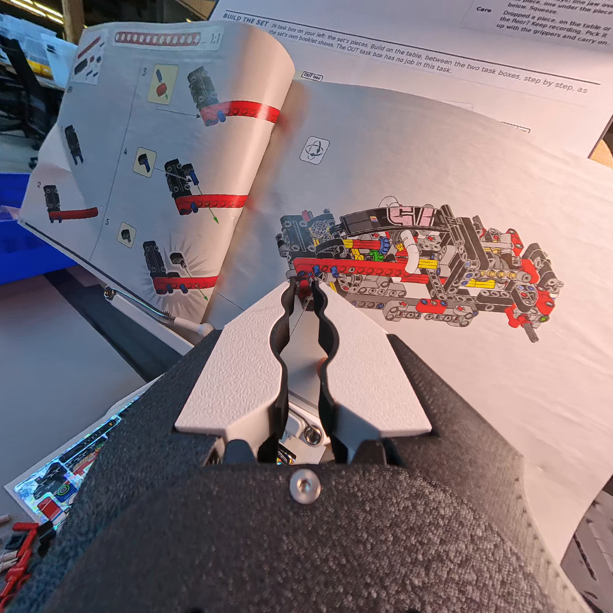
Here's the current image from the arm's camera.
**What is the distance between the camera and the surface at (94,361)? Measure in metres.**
0.333 metres

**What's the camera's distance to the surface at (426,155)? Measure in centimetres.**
14.6 centimetres

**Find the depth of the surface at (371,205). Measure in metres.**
0.152 metres

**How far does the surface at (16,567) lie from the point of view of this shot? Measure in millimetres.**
180 millimetres

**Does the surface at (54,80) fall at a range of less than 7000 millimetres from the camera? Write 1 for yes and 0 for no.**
1

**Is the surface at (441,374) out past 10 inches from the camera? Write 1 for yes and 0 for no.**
0

